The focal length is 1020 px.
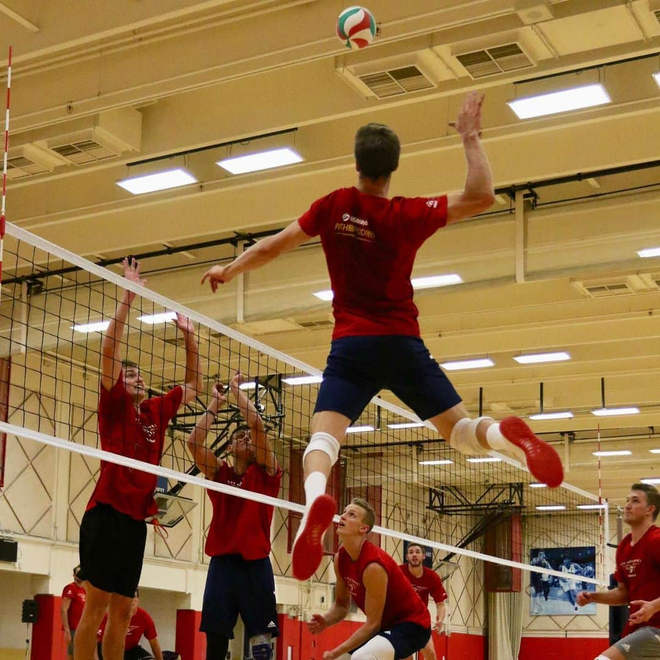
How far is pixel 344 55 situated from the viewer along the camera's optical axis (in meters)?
8.93

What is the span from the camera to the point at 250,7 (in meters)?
8.81

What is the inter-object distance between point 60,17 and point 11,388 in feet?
36.0

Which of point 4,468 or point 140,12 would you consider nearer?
point 140,12

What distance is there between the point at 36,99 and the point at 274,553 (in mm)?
17133

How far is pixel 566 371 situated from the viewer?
1891 centimetres

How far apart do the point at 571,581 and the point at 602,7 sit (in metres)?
27.0

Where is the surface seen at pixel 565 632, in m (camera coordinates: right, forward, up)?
(7.34, 31.91, -9.42)

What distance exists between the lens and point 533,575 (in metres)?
32.9

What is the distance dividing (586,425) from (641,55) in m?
15.2

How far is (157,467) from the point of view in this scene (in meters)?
6.15

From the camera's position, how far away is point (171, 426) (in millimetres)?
15445

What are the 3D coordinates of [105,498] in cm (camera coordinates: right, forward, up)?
(-134, 611, -100)

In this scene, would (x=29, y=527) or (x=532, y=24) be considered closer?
(x=532, y=24)

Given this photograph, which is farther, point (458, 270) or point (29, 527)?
point (29, 527)

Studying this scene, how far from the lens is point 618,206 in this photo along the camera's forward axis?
11664 millimetres

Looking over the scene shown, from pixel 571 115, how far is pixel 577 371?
9.71m

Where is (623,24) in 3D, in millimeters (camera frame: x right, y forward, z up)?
(2345, 8180, 2438)

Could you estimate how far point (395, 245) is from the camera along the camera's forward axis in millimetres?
4230

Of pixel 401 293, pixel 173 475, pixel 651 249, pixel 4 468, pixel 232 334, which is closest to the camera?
pixel 401 293

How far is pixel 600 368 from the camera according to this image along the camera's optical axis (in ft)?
60.8

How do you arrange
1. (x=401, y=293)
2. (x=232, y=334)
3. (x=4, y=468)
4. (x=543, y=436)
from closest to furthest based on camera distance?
(x=401, y=293) < (x=232, y=334) < (x=4, y=468) < (x=543, y=436)

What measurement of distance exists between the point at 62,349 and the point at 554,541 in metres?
20.2
